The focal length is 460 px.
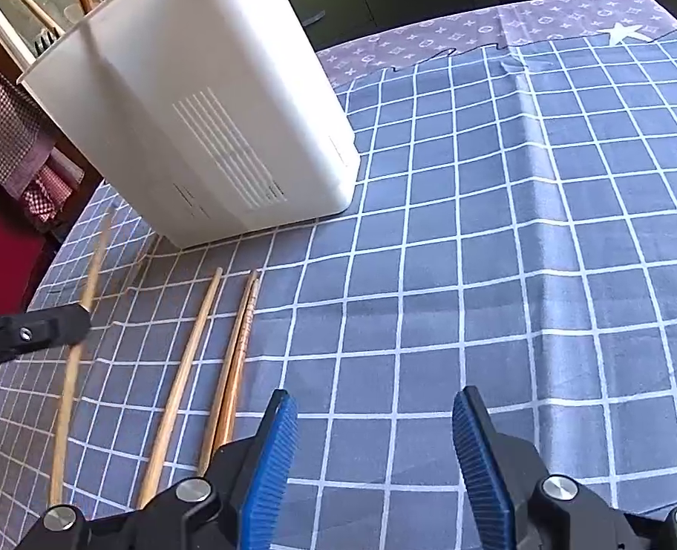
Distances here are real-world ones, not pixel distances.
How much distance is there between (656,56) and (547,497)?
0.298 meters

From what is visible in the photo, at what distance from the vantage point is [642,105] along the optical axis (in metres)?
0.203

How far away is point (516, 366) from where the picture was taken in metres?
0.153

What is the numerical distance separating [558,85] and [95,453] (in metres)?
0.348

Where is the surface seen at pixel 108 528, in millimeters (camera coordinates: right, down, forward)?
(-46, 48, 71)

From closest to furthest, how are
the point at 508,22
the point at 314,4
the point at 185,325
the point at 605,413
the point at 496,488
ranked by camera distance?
the point at 496,488 < the point at 605,413 < the point at 185,325 < the point at 508,22 < the point at 314,4

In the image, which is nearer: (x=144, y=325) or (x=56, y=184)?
(x=144, y=325)

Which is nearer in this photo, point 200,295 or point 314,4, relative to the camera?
point 200,295

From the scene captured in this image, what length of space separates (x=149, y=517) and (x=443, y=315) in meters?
0.138

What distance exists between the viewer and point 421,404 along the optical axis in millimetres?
161

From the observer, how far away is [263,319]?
223 millimetres

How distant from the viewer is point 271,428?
10.3cm

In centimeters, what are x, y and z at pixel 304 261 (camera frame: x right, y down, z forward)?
(-1.7, -0.7, 23.6)

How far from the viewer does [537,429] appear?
13.6cm

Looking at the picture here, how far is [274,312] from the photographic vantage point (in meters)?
0.223

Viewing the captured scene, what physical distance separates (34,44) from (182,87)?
1296mm

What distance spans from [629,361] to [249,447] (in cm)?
12.8

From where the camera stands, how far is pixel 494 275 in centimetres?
18.1

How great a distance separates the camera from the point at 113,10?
0.153m

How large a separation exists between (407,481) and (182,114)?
7.31 inches

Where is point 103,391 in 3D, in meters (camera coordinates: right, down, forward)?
(-0.144, 0.069, 0.246)

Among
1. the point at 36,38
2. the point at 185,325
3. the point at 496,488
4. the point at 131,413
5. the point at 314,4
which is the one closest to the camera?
the point at 496,488
